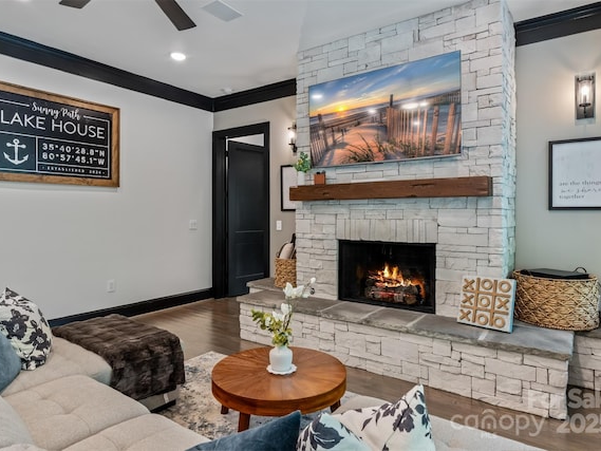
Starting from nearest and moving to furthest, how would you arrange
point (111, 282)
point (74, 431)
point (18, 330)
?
1. point (74, 431)
2. point (18, 330)
3. point (111, 282)

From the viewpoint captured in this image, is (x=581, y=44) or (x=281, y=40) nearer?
(x=581, y=44)

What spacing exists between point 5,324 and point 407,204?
117 inches

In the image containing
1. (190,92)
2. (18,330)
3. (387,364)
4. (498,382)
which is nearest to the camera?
(18,330)

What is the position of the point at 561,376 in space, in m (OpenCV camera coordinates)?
(1.60, 0.93, 2.40)

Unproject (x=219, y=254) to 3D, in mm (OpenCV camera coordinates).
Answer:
(-1194, 418, 5710)

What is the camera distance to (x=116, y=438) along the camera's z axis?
4.85 feet

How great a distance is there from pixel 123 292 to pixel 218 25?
3148 millimetres

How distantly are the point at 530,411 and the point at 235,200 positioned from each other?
14.6 ft

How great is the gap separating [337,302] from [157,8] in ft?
9.78

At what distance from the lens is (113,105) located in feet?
14.8

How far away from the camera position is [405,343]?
3.00 metres

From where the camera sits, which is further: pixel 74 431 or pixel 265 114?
pixel 265 114

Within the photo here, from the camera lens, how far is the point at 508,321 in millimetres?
2779

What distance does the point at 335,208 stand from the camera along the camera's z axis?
3.86 meters

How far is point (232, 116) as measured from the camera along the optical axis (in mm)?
5496

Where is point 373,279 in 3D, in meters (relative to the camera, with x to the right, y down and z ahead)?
(0.72, 0.53, 3.82)

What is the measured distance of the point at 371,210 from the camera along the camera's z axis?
365 centimetres

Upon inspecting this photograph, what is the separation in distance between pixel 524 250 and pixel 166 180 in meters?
4.16

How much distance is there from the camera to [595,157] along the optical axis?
311 centimetres

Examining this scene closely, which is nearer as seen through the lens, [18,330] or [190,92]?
[18,330]

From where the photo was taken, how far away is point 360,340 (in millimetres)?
3207

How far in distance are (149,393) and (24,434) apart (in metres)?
1.22
